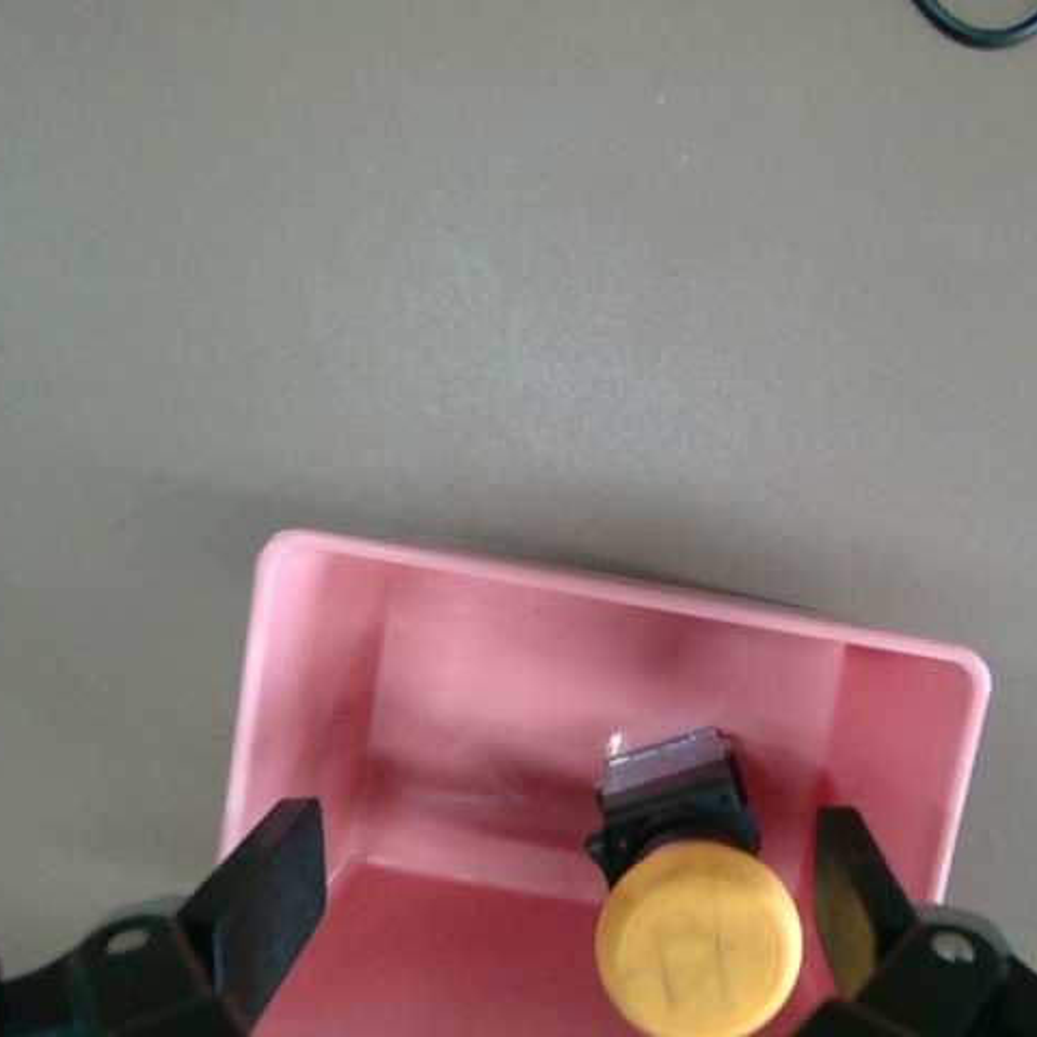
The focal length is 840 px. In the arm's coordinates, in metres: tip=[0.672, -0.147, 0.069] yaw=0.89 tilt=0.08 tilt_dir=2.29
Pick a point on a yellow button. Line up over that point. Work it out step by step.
Yellow button: at (701, 940)
Spot straight below the gripper: (587, 727)
Error right in the picture ≈ 0.023 m
Error up in the picture ≈ -0.017 m
Picture right, in the arm's axes = (cos(yaw), sin(yaw)) = (cos(0.89), sin(0.89)) = (0.629, 0.777)
Picture up, in the arm's axes = (-sin(yaw), cos(yaw)) = (-0.777, 0.629)
Move = error right × picture right + error up × picture up = 0.023 × (0.629, 0.777) + (-0.017) × (-0.777, 0.629) = (0.028, 0.007) m
Goal = tip + move = (0.672, -0.147) + (0.028, 0.007) = (0.700, -0.140) m
Length of the move = √(0.028² + 0.007²) = 0.029 m
Already lined up (within 0.02 m)? 0.029 ≥ 0.02, so no
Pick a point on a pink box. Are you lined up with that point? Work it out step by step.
Pink box: at (441, 692)
Spot straight below the gripper: (587, 727)
Error right in the picture ≈ -0.040 m
Error up in the picture ≈ 0.011 m
Picture right, in the arm's axes = (cos(yaw), sin(yaw)) = (cos(0.89), sin(0.89)) = (0.629, 0.777)
Picture up, in the arm's axes = (-sin(yaw), cos(yaw)) = (-0.777, 0.629)
Move = error right × picture right + error up × picture up = -0.040 × (0.629, 0.777) + 0.011 × (-0.777, 0.629) = (-0.034, -0.024) m
Goal = tip + move = (0.672, -0.147) + (-0.034, -0.024) = (0.638, -0.171) m
Length of the move = √((-0.034)² + (-0.024)²) = 0.042 m
Lined up (within 0.02 m)? 0.042 ≥ 0.02, so no
